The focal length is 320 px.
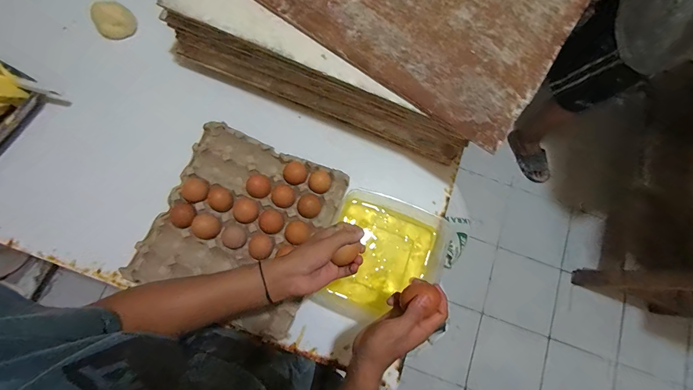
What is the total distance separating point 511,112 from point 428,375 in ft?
3.976

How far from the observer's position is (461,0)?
55.5 cm

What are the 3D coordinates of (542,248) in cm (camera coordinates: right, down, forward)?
(85.6, 23.5, 139.6)

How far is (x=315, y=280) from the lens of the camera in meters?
0.426

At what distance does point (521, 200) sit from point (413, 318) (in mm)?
1322

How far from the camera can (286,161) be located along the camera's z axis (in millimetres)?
598

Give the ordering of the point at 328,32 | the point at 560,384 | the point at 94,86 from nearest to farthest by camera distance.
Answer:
the point at 328,32 → the point at 94,86 → the point at 560,384

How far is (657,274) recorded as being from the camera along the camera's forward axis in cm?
115.1

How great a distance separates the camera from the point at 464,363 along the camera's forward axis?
1.304 metres

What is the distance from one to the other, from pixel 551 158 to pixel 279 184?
1.459 metres

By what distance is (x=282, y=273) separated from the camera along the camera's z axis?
404mm

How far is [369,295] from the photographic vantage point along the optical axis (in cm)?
58.3

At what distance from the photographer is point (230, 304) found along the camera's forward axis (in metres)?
0.393

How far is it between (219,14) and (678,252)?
1.555m

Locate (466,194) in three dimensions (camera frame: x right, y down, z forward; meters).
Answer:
(0.539, -0.001, 1.437)

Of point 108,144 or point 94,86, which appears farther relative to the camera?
point 108,144

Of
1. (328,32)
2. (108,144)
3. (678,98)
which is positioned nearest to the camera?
(328,32)

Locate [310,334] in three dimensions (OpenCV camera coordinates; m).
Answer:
(-0.065, 0.249, 0.573)

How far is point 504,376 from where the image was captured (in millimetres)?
1281

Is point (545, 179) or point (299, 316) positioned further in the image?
point (545, 179)

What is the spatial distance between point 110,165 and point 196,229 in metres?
0.581

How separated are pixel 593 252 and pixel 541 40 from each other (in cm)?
122.0

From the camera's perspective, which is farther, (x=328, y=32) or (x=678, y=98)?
(x=678, y=98)
